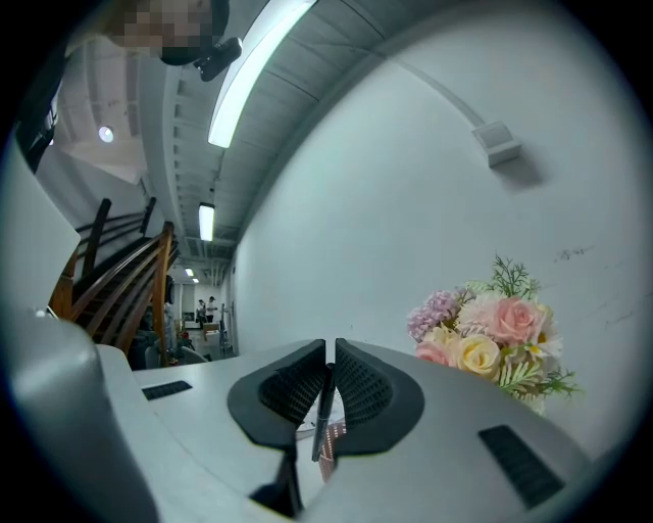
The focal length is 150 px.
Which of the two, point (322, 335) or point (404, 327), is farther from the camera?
point (322, 335)

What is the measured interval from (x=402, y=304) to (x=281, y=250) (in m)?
0.871

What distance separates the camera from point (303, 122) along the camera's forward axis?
1.087m

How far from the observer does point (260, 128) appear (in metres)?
1.147

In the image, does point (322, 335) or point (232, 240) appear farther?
point (232, 240)

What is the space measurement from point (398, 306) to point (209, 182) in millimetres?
2582

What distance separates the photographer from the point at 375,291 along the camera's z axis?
0.443 metres

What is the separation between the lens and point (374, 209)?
473mm

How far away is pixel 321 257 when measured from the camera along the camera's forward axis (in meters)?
0.667

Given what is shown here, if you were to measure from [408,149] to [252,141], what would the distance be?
5.429ft

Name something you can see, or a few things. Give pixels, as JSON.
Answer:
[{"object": "marker", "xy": [321, 408]}, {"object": "pen holder", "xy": [331, 445]}]

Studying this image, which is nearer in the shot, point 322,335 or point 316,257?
point 322,335

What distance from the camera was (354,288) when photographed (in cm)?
51.0

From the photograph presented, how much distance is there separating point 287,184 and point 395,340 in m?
1.214

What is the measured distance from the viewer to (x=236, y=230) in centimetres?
298.5

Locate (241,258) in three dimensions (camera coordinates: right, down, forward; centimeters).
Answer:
(-149.0, -7.3, 240.7)

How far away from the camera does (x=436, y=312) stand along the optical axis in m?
0.173

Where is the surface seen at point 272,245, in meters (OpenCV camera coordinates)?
(-0.452, -0.141, 1.191)
